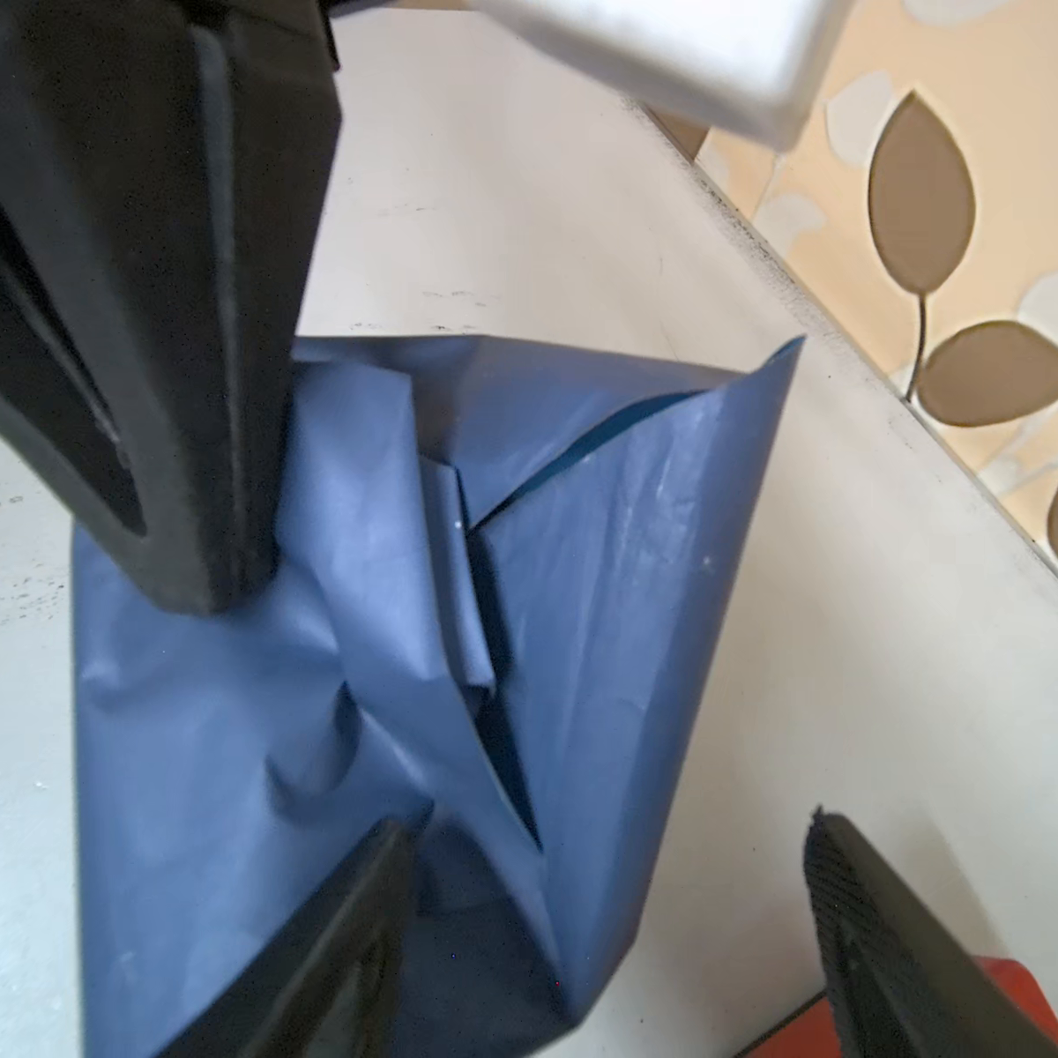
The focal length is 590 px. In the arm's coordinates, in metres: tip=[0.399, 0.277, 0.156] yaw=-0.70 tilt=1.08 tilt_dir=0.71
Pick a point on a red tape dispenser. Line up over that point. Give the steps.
Red tape dispenser: at (980, 1006)
Where the gripper would land: (606, 856)
Error right in the image ≈ 0.025 m
Error up in the image ≈ -0.016 m
Image right, in the arm's axes = (cos(yaw), sin(yaw)) = (cos(-0.70), sin(-0.70)) = (0.765, -0.644)
Image up, in the arm's axes = (-sin(yaw), cos(yaw)) = (0.644, 0.765)
Move = error right × image right + error up × image up = 0.025 × (0.765, -0.644) + (-0.016) × (0.644, 0.765) = (0.009, -0.028) m
New position = tip + move = (0.399, 0.277) + (0.009, -0.028) = (0.408, 0.249) m
Distance to move = √(0.009² + (-0.028)²) = 0.029 m
Lined up before the move (within 0.02 m)? 0.029 ≥ 0.02, so no
